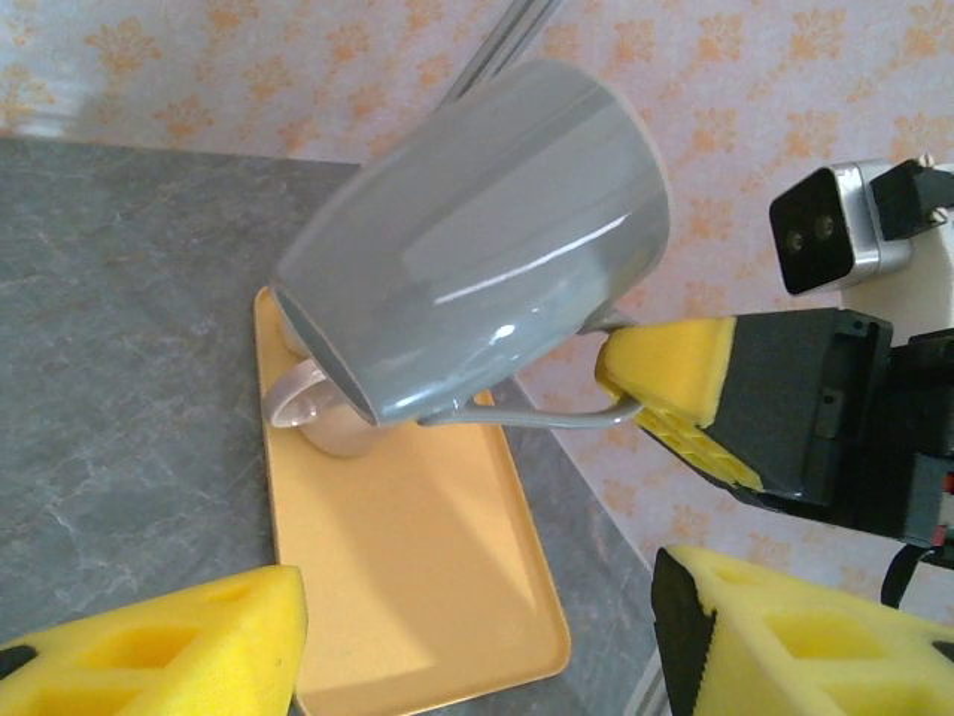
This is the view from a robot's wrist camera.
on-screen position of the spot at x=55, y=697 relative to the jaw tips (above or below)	below
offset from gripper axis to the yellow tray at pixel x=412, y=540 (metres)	0.06 left and 0.29 down
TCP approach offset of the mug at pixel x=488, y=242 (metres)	0.08
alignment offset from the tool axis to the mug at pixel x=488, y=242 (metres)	0.00 right and 0.03 up
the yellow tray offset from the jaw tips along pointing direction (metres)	0.31
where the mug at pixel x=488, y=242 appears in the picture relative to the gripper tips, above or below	above
